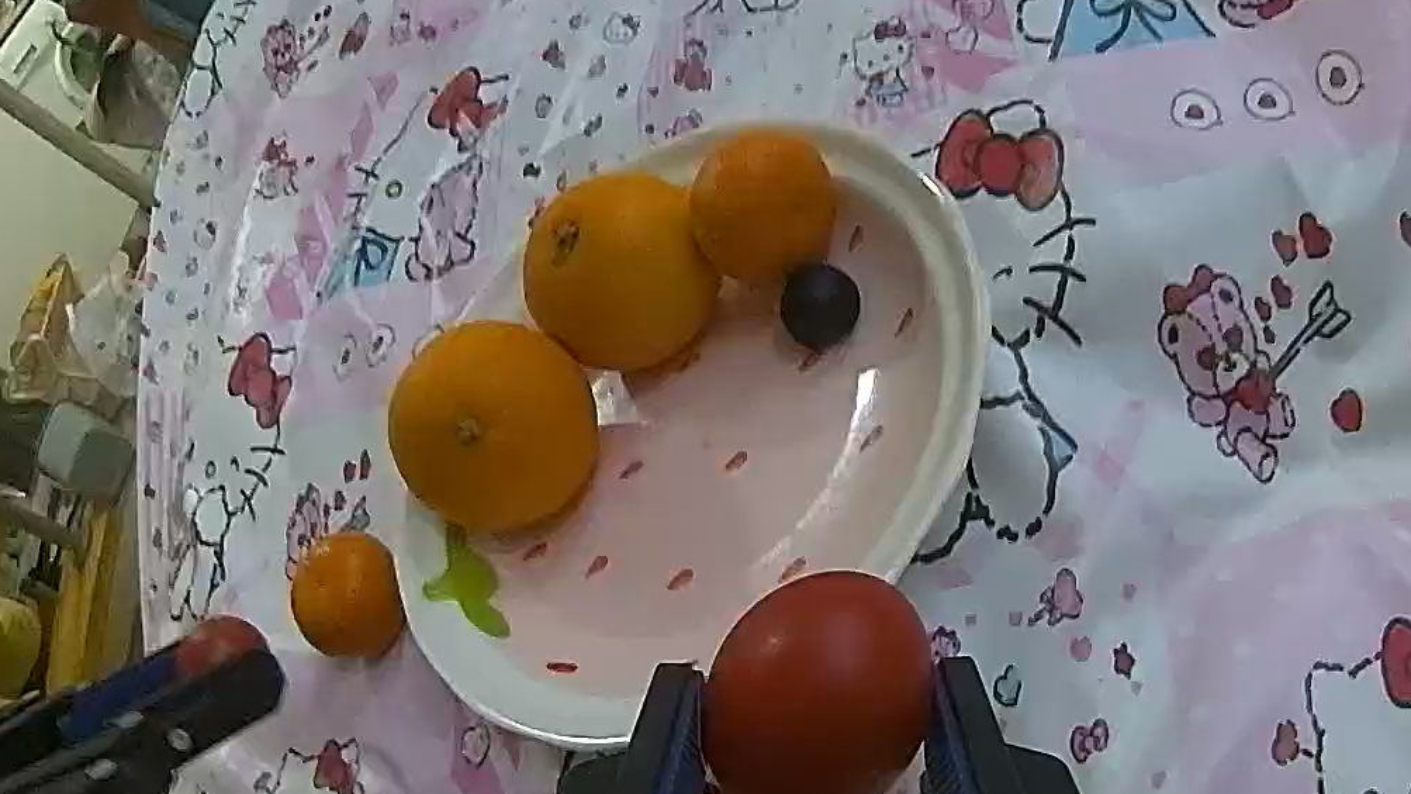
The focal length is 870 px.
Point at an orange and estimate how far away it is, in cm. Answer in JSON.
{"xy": [494, 424], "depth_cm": 22.9}
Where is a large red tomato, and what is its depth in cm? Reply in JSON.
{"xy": [822, 684], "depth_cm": 10.7}
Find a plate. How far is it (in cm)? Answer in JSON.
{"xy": [760, 462], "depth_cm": 24.5}
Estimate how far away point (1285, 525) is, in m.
0.181
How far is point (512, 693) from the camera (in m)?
0.218
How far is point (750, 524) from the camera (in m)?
0.238
